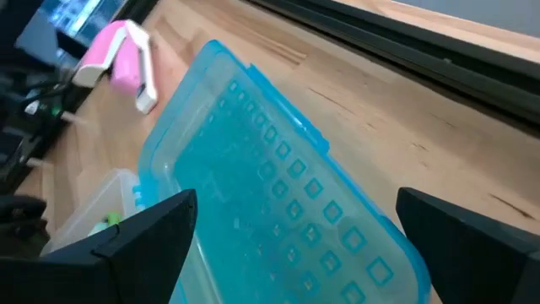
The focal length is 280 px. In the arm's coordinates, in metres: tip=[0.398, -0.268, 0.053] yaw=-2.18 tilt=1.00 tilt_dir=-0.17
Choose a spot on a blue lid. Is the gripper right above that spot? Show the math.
Blue lid: pixel (299, 243)
Where the gripper would land: (347, 228)
Gap right in the image ≈ -0.031 m
Gap up in the image ≈ -0.003 m
Image right, in the arm's axes = (cos(yaw), sin(yaw)) = (cos(-2.18), sin(-2.18)) = (-0.572, -0.820)
Image up, in the arm's axes = (-sin(yaw), cos(yaw)) = (0.820, -0.572)
Move = gap right * image right + gap up * image up = -0.031 * (-0.572, -0.820) + (-0.003) * (0.820, -0.572) = (0.015, 0.027) m
Target = tip + move = (0.398, -0.268) + (0.015, 0.027) = (0.413, -0.241) m
Distance to move = sqrt(0.015^2 + 0.027^2) = 0.031 m
Lined up (within 0.02 m)? 0.031 >= 0.02, so no
